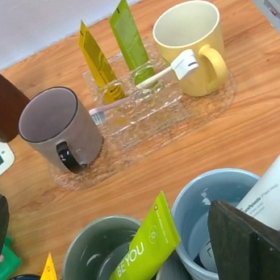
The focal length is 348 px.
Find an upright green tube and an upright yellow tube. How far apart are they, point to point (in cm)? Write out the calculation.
Upright green tube: at (130, 39), depth ≈ 41.2 cm
Upright yellow tube: at (96, 52), depth ≈ 41.8 cm
Gap in the image plane ≈ 4.3 cm
Depth gap = 41.8 - 41.2 = 0.6 cm
Total distance = √(gap in the image plane² + depth gap²) = √(4.3² + 0.6²) = 4.3 cm
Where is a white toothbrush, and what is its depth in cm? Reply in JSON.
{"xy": [144, 84], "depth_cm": 41.6}
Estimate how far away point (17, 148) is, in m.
0.57
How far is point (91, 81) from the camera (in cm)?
45.0
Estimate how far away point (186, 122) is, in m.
0.47
